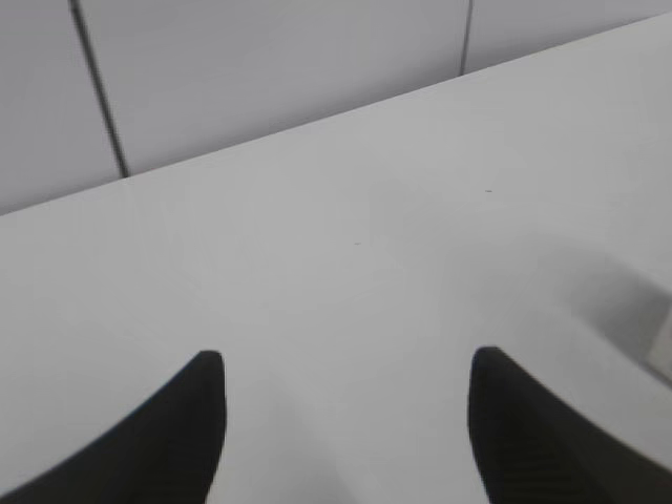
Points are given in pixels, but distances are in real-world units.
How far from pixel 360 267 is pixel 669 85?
0.401 meters

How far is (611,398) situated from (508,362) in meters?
0.170

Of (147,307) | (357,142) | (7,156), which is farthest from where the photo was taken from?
(357,142)

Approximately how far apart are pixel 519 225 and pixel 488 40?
0.309 metres

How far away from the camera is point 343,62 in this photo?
477 mm

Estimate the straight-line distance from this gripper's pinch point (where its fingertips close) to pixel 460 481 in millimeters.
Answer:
124

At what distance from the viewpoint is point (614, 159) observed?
408 millimetres

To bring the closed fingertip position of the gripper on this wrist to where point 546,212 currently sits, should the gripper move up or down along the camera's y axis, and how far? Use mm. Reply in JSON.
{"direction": "up", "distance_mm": 51}

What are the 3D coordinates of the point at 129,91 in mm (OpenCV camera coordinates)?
(-153, -106, 387)

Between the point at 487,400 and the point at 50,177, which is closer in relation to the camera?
the point at 487,400

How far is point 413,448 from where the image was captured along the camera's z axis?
225 millimetres

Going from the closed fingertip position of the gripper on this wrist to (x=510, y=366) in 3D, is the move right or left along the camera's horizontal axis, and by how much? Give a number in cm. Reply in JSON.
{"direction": "right", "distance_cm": 3.3}

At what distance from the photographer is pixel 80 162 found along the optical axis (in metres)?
0.397

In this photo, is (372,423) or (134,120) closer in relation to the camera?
(372,423)

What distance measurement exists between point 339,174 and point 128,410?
0.745 feet

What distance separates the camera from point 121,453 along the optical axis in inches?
3.08

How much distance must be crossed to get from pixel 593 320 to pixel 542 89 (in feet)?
1.006

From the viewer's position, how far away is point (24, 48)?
33.6 centimetres

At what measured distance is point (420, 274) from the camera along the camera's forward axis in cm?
31.1

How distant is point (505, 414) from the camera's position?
0.098 metres

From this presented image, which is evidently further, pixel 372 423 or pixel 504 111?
pixel 504 111

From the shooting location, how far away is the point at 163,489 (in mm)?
83

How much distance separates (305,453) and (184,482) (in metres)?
0.142

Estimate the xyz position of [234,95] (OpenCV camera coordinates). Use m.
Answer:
(-0.085, -0.118, 0.436)

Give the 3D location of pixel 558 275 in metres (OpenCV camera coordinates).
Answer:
(0.131, 0.024, 0.307)

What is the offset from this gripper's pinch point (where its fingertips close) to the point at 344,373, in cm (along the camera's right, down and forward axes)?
(0.2, 3.3, 13.7)

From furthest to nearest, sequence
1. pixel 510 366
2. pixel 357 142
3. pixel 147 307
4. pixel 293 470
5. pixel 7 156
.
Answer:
pixel 357 142
pixel 7 156
pixel 147 307
pixel 293 470
pixel 510 366
